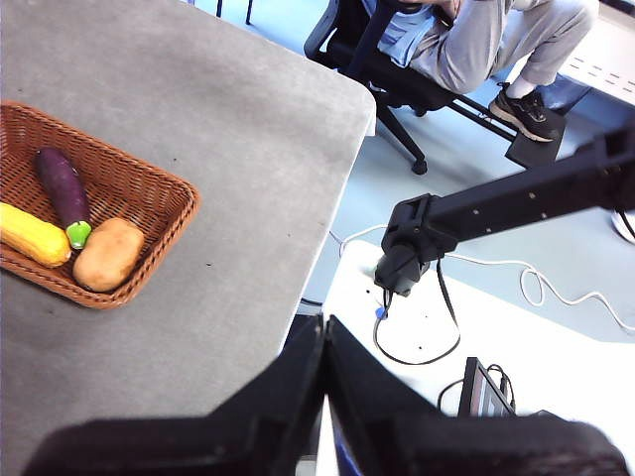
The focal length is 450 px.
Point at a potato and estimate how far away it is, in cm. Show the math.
Location: (106, 260)
Opposite edges: (90, 289), (127, 221)
Size in pixels = √((127 − 90)² + (289 − 221)²) = 77 px
True size ≈ 8.9 cm
Distance = focal length × true size ÷ size in pixels = 450 × 8.9 ÷ 77 = 52.0 cm
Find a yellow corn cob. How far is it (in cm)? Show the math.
Location: (34, 237)
Opposite edges: (23, 253), (40, 219)
Size in pixels = √((40 − 23)² + (253 − 219)²) = 38 px
True size ≈ 4.1 cm
Distance = focal length × true size ÷ size in pixels = 450 × 4.1 ÷ 38 = 48.6 cm
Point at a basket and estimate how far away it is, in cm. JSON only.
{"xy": [129, 188], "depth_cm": 58.9}
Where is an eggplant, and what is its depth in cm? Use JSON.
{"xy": [58, 176], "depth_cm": 54.6}
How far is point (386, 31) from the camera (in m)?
1.499
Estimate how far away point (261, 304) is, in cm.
58.5
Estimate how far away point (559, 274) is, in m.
1.804
